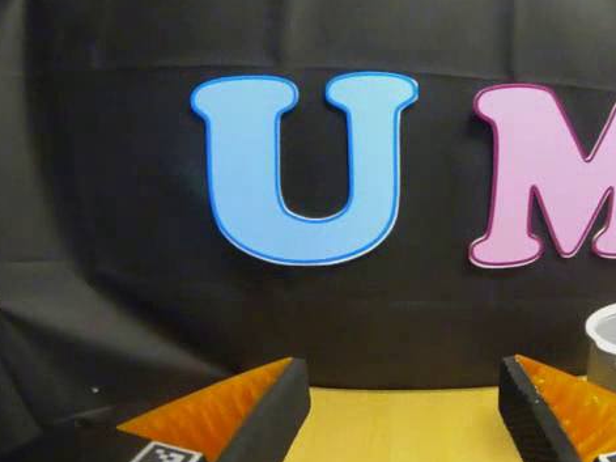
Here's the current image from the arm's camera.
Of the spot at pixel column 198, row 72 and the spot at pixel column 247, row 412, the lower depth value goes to the spot at pixel column 247, row 412.
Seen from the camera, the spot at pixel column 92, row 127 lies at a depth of 63 cm.
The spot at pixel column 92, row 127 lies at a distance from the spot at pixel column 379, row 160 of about 48 cm.
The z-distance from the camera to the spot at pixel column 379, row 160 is 56 cm.
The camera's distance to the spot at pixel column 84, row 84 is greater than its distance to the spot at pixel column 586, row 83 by 14 cm.
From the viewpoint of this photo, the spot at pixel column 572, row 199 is 52 cm away.
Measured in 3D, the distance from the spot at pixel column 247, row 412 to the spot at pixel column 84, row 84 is 71 cm.
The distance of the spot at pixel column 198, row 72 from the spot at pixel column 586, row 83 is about 58 cm.
